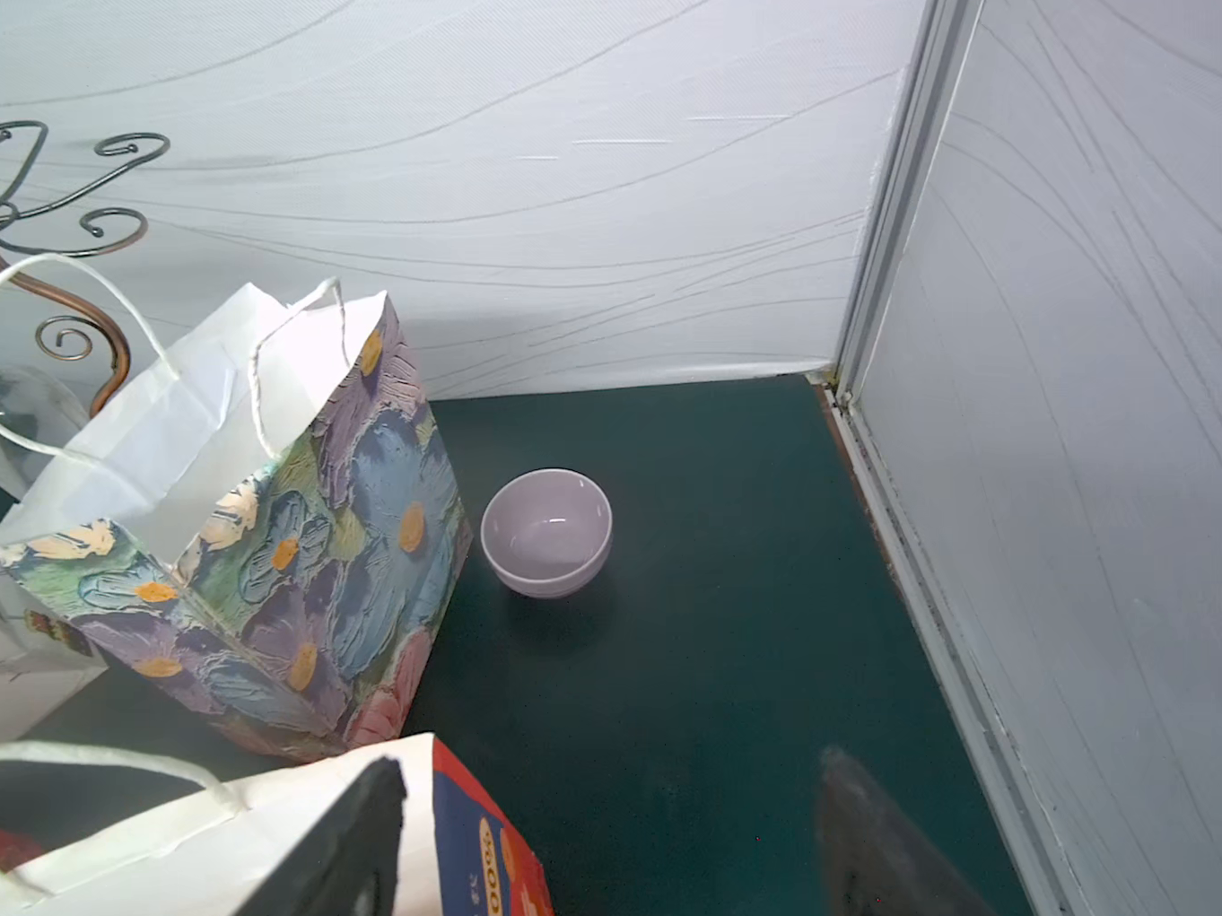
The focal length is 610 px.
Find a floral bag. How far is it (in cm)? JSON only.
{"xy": [240, 520], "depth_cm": 30.4}
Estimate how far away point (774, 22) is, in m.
0.51
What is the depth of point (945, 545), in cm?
55.4
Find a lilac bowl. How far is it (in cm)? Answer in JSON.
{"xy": [545, 530], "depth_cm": 57.5}
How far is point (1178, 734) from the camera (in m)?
0.34
